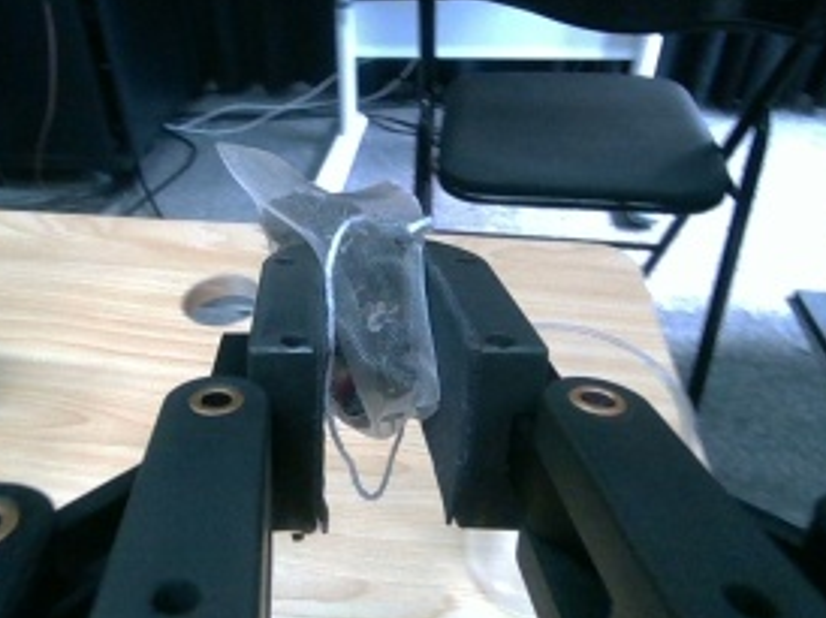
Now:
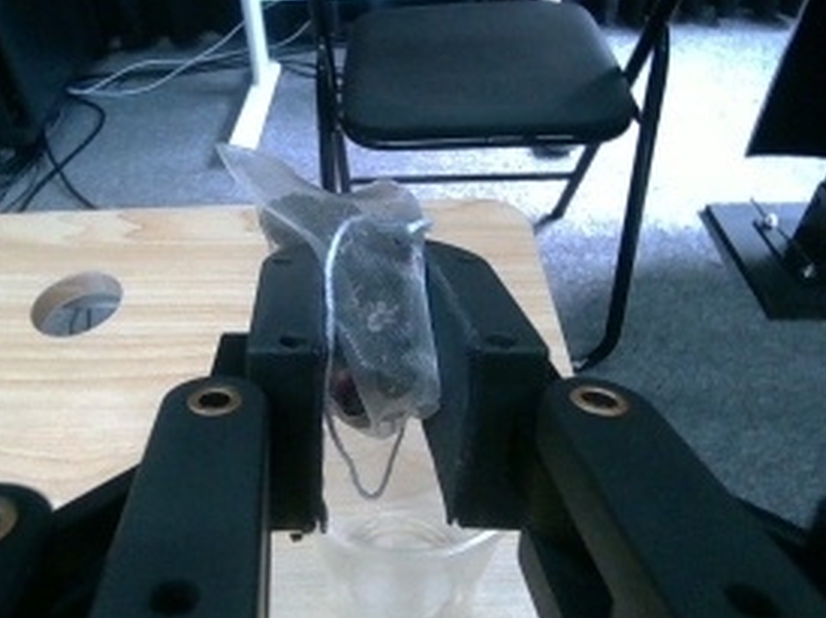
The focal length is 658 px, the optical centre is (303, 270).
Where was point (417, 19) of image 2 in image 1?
[515, 84]
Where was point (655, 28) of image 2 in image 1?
[756, 109]
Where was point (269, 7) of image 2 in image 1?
[363, 63]
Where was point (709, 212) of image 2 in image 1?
[798, 298]
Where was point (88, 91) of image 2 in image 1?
[183, 128]
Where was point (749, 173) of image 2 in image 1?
out of view
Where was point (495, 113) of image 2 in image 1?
[590, 176]
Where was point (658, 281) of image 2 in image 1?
[740, 362]
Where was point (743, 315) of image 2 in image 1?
out of view
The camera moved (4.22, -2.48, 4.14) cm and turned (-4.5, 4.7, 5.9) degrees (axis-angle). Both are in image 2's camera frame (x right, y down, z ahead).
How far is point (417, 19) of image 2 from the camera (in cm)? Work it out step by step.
Match in image 1: (515, 84)
Lens distortion: small
Without the rotation = (515, 84) rotated by (4.5, -4.7, -5.9) degrees = (439, 13)
Parallax in x = 439 − 417 = 22 px
Pixels from centre = 439 − 303 = 136 px
Depth = (focal length × move right − pixels from centre × move ahead) / parallax = (658 × 4.22 − 136 × 4.14) / 22 = (2776.76 − 563.04) / 22 = 2213.72 / 22 = 100.6 cm
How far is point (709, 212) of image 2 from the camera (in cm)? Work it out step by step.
Match in image 1: (798, 298)
Lens distortion: small
Without the rotation = (798, 298) rotated by (4.5, -4.7, -5.9) degrees = (717, 201)
Parallax in y = 201 − 212 = -11 px
Pixels from centre = 201 − 270 = -69 px
Depth = (focal length × move down − pixels from centre × move ahead) / parallax = (658 × (-2.48) − (-69) × 4.14) / (-11) = (-1631.84 − (-285.66)) / (-11) = -1346.18 / (-11) = 122.4 cm
